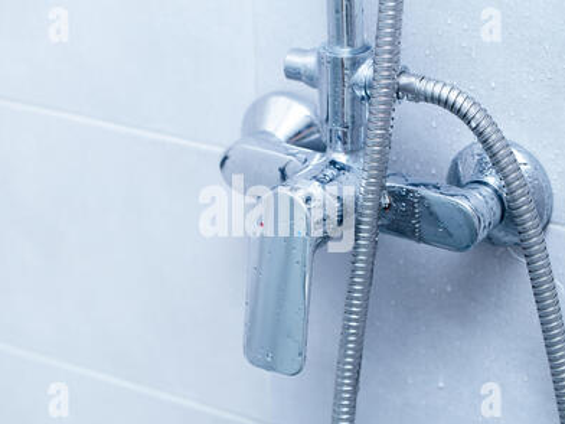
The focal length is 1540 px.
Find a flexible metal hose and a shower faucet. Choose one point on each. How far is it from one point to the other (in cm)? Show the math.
Flexible metal hose: at (523, 228), depth ≈ 98.4 cm
Shower faucet: at (322, 191), depth ≈ 98.7 cm
Difference in the image plane ≈ 13.1 cm
Depth difference = 98.7 − 98.4 = 0.3 cm
Distance = √(difference in the image plane² + depth difference²) = √(13.1² + 0.3²) = 13.1 cm
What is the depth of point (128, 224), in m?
1.24
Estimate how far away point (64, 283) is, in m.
1.31
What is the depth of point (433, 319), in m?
1.13
